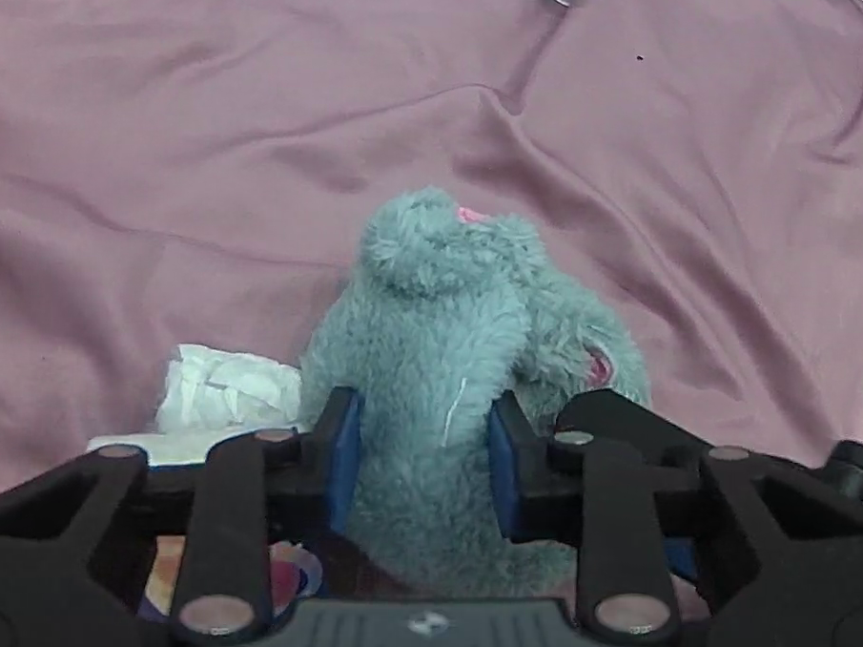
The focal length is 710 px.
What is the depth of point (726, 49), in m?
0.306
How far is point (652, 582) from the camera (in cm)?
6.4
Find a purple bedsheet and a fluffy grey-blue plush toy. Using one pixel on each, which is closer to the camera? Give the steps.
Purple bedsheet: pixel (71, 63), depth: about 20.4 cm
Fluffy grey-blue plush toy: pixel (452, 313), depth: about 14.5 cm
Compare the depths: 14.5 < 20.4
Closer to the camera: fluffy grey-blue plush toy
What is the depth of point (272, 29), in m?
0.234
